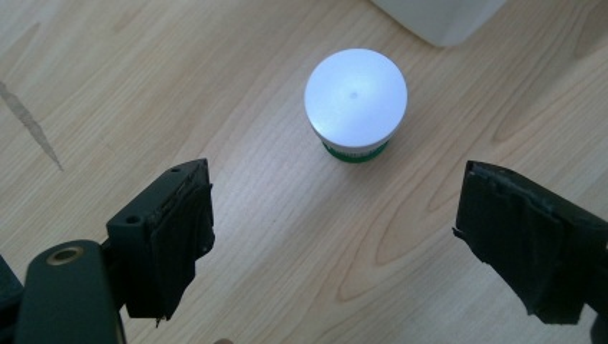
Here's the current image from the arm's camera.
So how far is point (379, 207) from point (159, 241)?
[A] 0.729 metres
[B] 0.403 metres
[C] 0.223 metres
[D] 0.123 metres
[D] 0.123 metres
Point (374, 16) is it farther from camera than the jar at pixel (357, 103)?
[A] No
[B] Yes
[B] Yes
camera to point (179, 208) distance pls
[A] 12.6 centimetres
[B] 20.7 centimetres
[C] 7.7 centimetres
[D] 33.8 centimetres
[C] 7.7 centimetres
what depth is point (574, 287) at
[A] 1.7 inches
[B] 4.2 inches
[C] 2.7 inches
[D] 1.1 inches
[C] 2.7 inches
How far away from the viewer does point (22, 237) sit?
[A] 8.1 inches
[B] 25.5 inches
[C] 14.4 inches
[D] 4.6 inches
[A] 8.1 inches
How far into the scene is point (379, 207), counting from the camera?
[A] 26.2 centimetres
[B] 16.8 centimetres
[B] 16.8 centimetres
